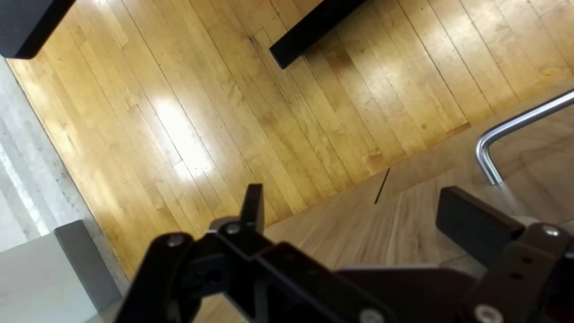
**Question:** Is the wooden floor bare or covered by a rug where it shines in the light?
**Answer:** Bare

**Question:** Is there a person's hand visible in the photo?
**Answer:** No

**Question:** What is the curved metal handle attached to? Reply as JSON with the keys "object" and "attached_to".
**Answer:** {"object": "curved metal handle", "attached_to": "wood-grain panel"}

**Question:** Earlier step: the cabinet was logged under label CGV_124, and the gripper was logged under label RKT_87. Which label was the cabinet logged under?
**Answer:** CGV_124

**Question:** How far away does the point at x=529, y=43 sit from the point where this was shot? Round it.
**Answer:** About 0.9 meters from the camera.

